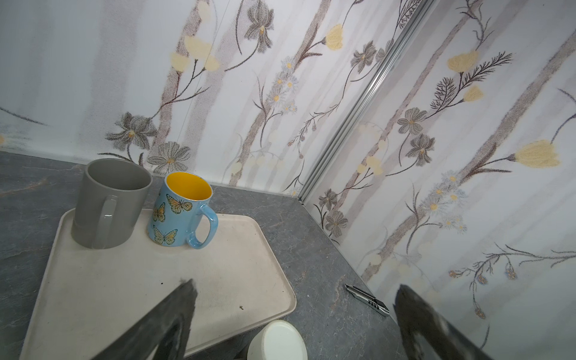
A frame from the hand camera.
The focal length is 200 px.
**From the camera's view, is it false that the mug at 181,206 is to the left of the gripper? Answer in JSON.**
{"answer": "no"}

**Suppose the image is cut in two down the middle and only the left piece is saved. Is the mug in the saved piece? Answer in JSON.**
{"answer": "yes"}

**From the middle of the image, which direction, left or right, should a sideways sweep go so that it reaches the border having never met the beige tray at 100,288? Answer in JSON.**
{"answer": "right"}

